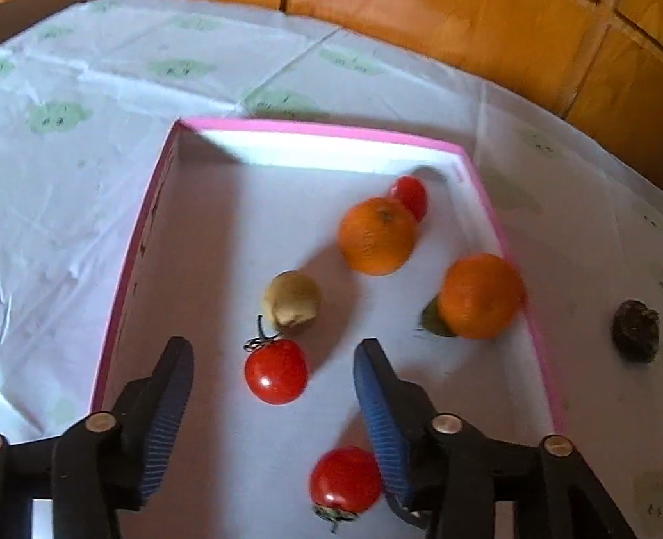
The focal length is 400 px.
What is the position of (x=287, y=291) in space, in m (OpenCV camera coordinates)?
(-0.018, 0.009, 0.163)

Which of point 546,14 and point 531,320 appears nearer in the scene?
point 531,320

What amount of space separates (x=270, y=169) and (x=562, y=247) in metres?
0.220

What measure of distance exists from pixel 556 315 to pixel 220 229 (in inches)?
8.33

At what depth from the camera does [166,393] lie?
3.43 inches

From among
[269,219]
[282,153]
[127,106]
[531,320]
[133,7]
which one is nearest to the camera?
[531,320]

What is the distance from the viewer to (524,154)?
1.059 feet

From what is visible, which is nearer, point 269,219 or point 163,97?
point 269,219

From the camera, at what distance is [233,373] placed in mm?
160

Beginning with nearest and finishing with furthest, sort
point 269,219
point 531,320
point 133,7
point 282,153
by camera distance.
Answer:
1. point 531,320
2. point 269,219
3. point 282,153
4. point 133,7

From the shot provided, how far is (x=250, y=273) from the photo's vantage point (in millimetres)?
190

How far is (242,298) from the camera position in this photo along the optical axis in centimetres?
18.1

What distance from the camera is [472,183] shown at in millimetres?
229

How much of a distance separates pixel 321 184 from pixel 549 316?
0.166 meters

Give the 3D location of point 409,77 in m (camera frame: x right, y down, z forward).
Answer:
(0.084, -0.189, 0.358)

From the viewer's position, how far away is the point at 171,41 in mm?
330

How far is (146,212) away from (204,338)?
2.57 inches

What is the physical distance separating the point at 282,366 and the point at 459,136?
25.8 centimetres

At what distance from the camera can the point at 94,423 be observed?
0.070 metres

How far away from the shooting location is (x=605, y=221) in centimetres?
30.2

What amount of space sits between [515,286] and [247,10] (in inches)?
17.37

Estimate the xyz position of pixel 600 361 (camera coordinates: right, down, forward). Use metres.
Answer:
(0.180, 0.062, 0.211)

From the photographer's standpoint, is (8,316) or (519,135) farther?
(519,135)
